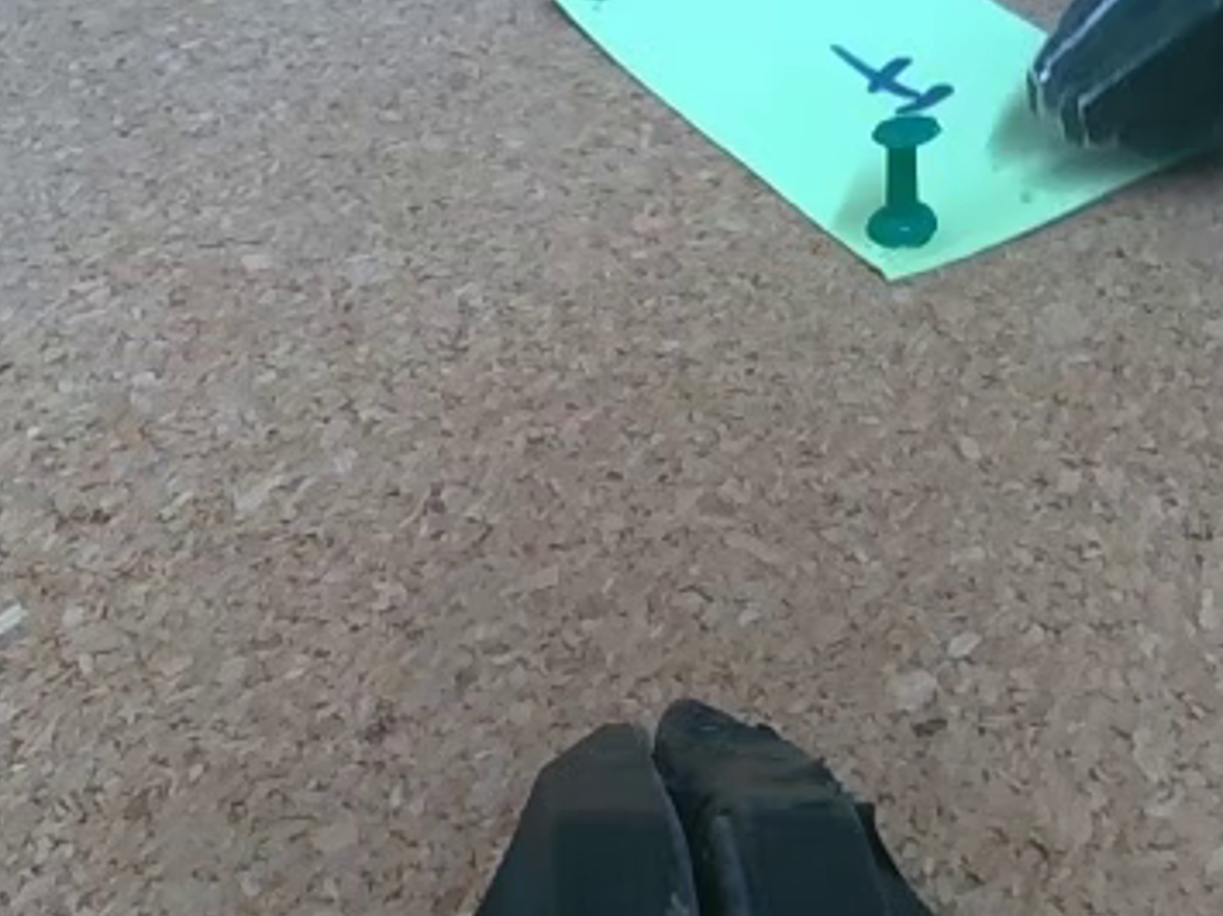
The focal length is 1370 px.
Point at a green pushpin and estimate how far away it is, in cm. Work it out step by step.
Pixel: (900, 222)
Opposite edges: (901, 246), (906, 116)
Size in the image = sqrt((906 - 901)**2 + (246 - 116)**2) = 130 px
Physical size ~ 1.4 cm
Distance = focal length * physical size / size in the image = 1370 * 1.4 / 130 = 14.8 cm
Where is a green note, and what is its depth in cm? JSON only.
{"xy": [800, 25], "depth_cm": 18.0}
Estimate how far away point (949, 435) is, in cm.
13.0
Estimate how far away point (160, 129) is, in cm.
16.4
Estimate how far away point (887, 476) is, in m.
0.127
